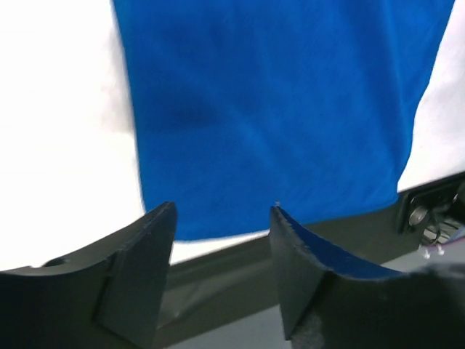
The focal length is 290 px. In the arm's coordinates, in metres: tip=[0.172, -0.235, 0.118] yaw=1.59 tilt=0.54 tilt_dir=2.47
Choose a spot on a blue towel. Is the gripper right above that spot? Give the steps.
Blue towel: at (269, 101)
Spot straight below the gripper: (183, 145)
Error right in the image ≈ 0.075 m
Error up in the image ≈ 0.031 m
Image right, in the arm's axes = (cos(yaw), sin(yaw)) = (cos(1.59), sin(1.59)) = (-0.019, 1.000)
Image up, in the arm's axes = (-sin(yaw), cos(yaw)) = (-1.000, -0.019)
Move = error right × image right + error up × image up = 0.075 × (-0.019, 1.000) + 0.031 × (-1.000, -0.019) = (-0.032, 0.074) m
Goal = tip + move = (0.172, -0.235) + (-0.032, 0.074) = (0.140, -0.161) m
Distance to move = √((-0.032)² + 0.074²) = 0.081 m
Lined up (within 0.02 m)? 0.081 ≥ 0.02, so no
